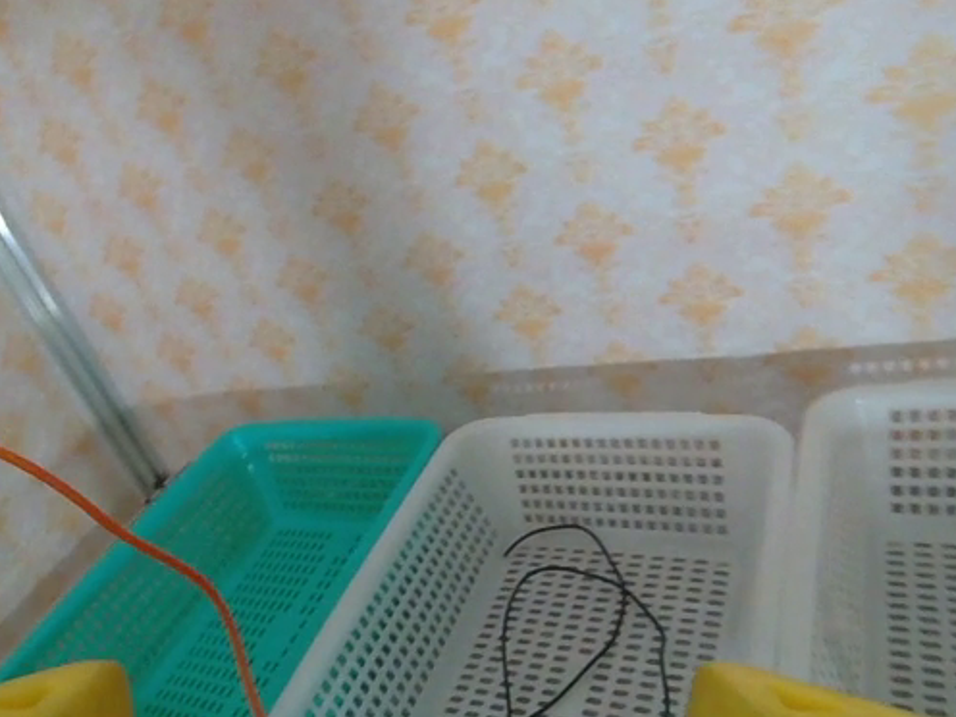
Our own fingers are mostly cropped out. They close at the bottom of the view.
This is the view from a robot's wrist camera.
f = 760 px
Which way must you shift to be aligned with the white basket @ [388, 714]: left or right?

Looks like left.

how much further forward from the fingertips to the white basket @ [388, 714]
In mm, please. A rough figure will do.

Roughly 301 millimeters.

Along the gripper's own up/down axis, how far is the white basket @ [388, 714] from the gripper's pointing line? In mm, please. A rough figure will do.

The white basket @ [388, 714] is 333 millimeters down.

